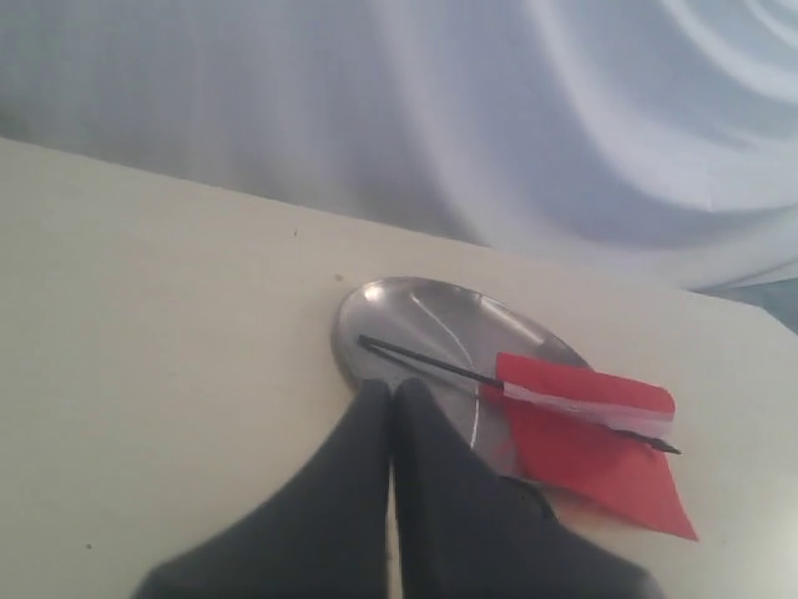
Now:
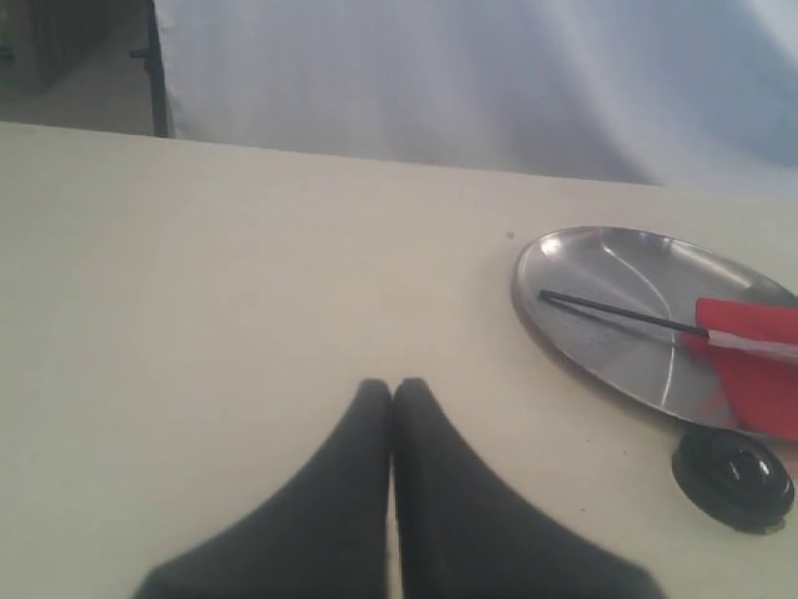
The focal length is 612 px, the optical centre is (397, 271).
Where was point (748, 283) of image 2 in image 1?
[541, 341]
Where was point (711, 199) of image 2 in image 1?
[519, 261]
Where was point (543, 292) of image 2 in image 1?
[362, 337]
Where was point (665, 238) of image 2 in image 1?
[476, 294]
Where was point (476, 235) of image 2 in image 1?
[303, 275]
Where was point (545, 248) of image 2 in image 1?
[368, 295]
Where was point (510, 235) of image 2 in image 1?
[338, 277]
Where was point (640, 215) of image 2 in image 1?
[458, 270]
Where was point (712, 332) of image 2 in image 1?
[507, 385]
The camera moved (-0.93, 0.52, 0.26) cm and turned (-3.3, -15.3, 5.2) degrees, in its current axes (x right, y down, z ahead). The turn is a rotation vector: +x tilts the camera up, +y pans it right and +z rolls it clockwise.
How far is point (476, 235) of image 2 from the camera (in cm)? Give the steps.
In image 1: (303, 275)
Lens distortion: small
Corrected for the turn = (303, 275) rotated by (3.3, 15.3, -5.2) degrees = (466, 241)
Disparity in x = 466 − 476 = -10 px
Pixels from centre = 466 − 397 = 69 px
Depth = (focal length × move right − pixels from centre × move ahead) ÷ disparity = (612 × (-0.93) − 69 × 0.26) ÷ (-10) = (-569.16 − 17.94) ÷ (-10) = -587.1 ÷ (-10) = 58.7 cm
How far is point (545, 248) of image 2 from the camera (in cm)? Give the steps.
In image 1: (368, 295)
Lens distortion: small
Corrected for the turn = (368, 295) rotated by (3.3, 15.3, -5.2) degrees = (534, 255)
Disparity in x = 534 − 545 = -11 px
Pixels from centre = 534 − 397 = 137 px
Depth = (focal length × move right − pixels from centre × move ahead) ÷ disparity = (612 × (-0.93) − 137 × 0.26) ÷ (-11) = (-569.16 − 35.62) ÷ (-11) = -604.78 ÷ (-11) = 55.0 cm
